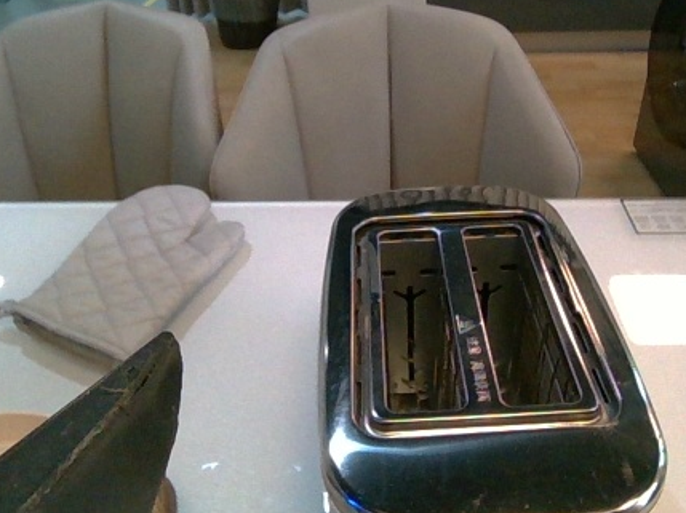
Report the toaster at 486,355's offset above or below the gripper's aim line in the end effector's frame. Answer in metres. down 0.145 metres
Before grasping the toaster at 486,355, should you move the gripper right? yes
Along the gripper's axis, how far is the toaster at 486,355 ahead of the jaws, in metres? 0.160 metres
